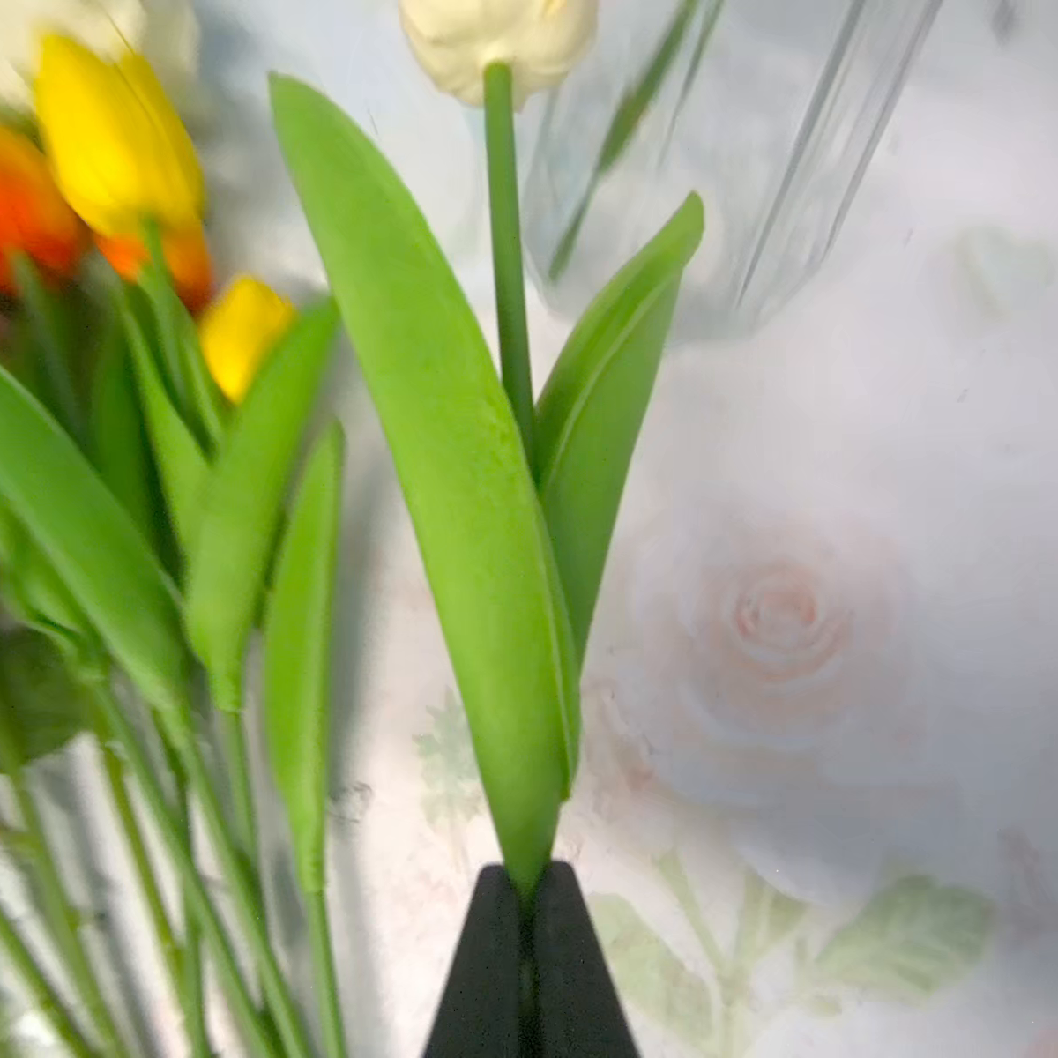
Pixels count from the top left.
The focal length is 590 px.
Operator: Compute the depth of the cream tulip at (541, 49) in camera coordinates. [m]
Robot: Approximately 0.107 m.
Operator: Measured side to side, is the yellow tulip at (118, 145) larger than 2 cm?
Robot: Yes
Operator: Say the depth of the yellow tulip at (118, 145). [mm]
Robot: 156 mm or so.
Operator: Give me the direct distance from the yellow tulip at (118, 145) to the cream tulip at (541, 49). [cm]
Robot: They're about 12.0 cm apart.
